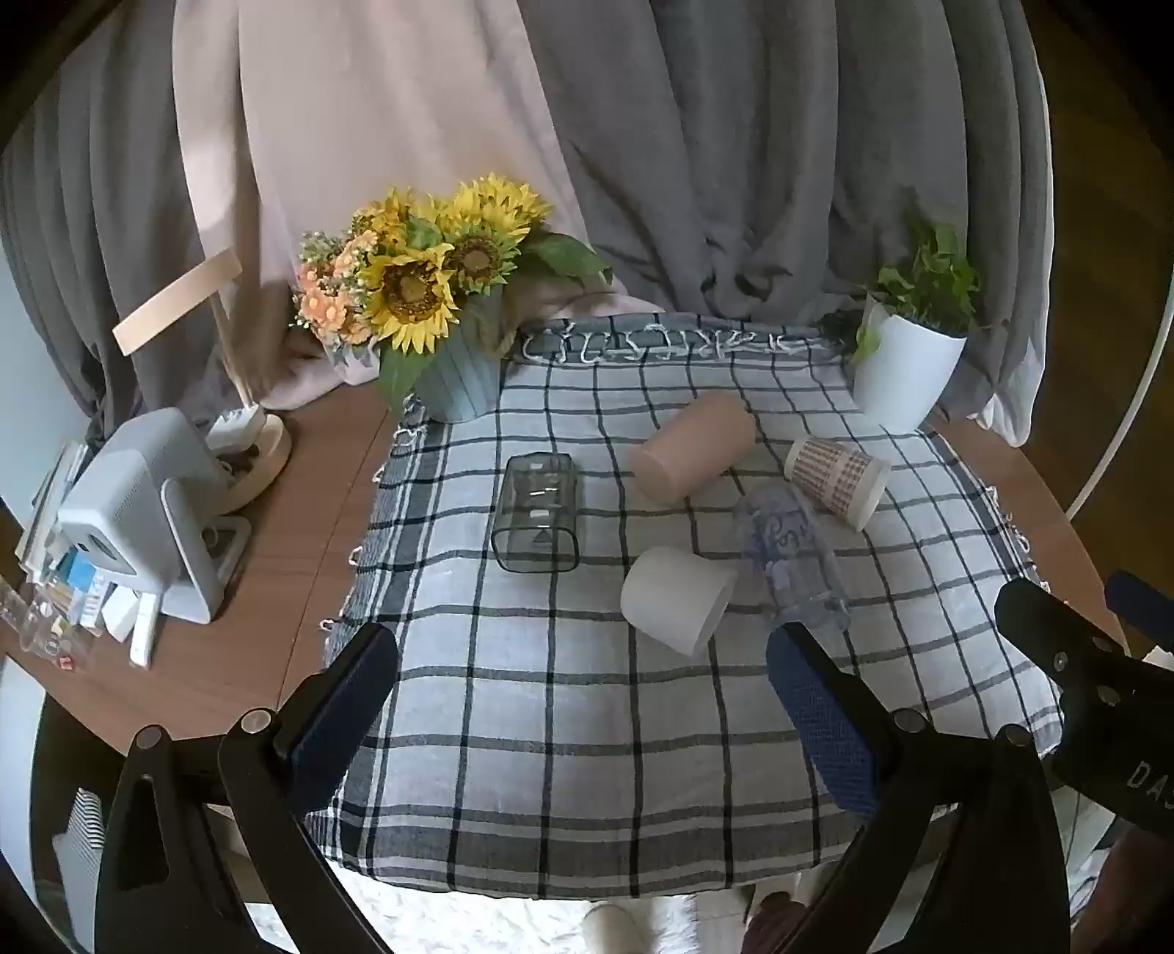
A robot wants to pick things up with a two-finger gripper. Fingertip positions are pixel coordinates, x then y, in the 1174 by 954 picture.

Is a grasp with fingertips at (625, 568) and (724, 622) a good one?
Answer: Yes

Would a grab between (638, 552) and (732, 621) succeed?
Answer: Yes

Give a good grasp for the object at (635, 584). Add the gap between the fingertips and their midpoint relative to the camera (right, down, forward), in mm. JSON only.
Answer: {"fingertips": [[621, 571], [723, 627]], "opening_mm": 86, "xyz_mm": [64, 71, 310]}

